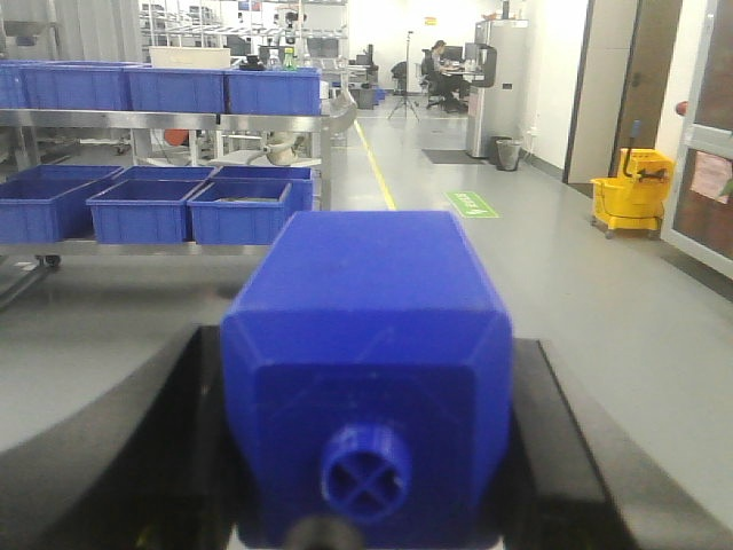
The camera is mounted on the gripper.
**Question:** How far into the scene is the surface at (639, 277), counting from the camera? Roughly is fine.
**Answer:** about 2.9 metres

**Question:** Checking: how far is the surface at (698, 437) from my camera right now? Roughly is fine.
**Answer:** about 1.7 metres

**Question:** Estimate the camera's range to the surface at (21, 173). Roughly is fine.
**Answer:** about 2.4 metres

